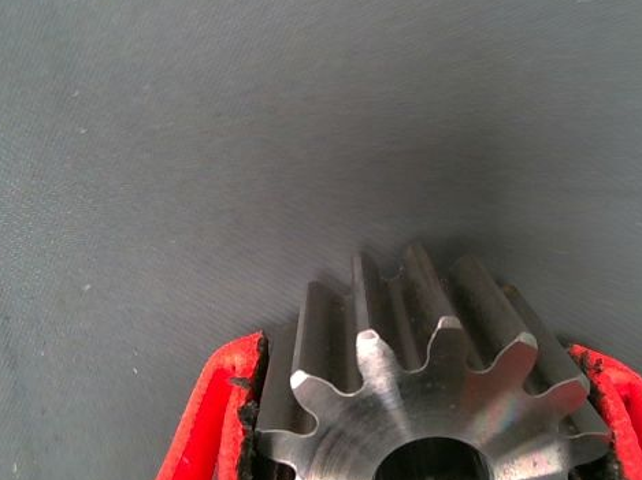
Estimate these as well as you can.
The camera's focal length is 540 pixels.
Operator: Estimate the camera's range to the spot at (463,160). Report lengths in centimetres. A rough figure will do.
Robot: 10 centimetres
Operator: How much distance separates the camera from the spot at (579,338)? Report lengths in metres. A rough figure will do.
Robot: 0.11 metres
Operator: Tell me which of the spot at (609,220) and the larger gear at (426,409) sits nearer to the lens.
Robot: the larger gear at (426,409)
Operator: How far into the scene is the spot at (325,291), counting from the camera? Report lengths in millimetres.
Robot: 99 millimetres
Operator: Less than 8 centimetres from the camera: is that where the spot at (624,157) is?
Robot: no
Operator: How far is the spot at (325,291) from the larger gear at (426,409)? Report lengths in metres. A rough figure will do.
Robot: 0.04 metres
